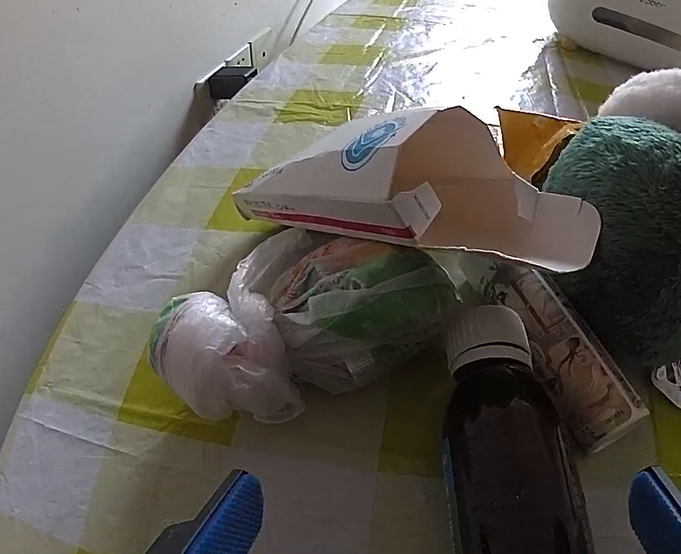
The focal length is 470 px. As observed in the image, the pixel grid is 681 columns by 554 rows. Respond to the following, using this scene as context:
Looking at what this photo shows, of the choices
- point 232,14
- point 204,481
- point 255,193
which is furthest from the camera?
point 232,14

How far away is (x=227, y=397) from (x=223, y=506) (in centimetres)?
5.7

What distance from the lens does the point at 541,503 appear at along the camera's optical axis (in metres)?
0.110

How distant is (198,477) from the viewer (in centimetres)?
15.9

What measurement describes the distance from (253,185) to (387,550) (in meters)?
0.163

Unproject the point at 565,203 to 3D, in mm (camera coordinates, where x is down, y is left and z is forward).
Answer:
(-29, -80, 154)

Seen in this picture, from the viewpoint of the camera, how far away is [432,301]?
14.9 centimetres

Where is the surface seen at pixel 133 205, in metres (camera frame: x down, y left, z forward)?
(-0.100, 0.277, 0.571)

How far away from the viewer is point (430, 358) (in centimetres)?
18.6

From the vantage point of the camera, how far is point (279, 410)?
15.8 cm

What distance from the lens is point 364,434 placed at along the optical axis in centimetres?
16.6

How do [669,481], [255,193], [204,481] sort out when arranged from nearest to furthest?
[669,481], [204,481], [255,193]

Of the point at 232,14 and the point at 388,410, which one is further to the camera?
the point at 232,14

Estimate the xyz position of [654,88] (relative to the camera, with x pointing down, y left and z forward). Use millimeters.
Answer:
(-96, -138, 169)

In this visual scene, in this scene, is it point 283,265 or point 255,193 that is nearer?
point 283,265

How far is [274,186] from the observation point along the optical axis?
0.189 m

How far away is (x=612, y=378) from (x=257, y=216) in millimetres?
173

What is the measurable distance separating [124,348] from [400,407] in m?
0.131

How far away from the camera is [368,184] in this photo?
13.4 centimetres

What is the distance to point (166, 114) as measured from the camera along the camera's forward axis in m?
0.594

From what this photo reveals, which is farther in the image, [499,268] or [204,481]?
[499,268]

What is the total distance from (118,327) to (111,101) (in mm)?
399

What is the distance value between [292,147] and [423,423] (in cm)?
20.1
